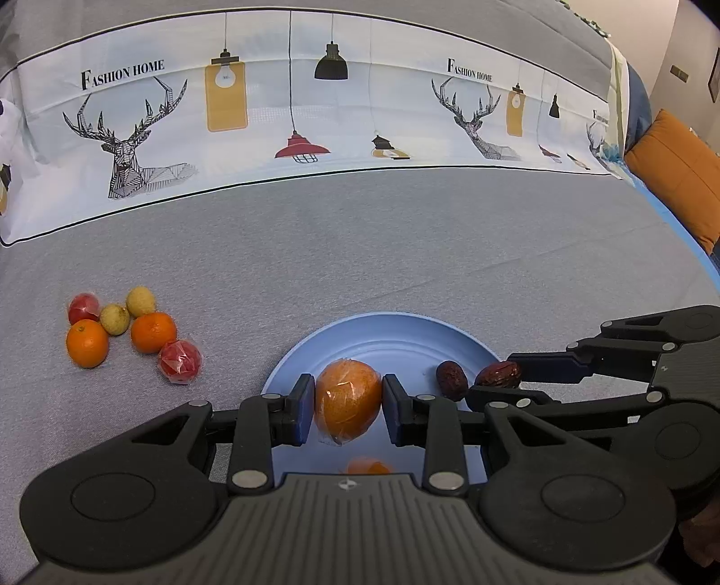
Q1. From the camera, how far is the spot at (108, 325) (centimeters)?
A1. 21.6 cm

Q2. For this image, determine the depth of the spot at (207, 272). (in centimeters)
A2. 28.8 cm

Q3. Calculate the distance from the spot at (587, 289) to the spot at (474, 409). (in centimeters)
A3. 31.7 cm

Q4. I want to know how far the spot at (336, 452) is from the spot at (207, 272). (in centimeters)
A4. 19.3 cm

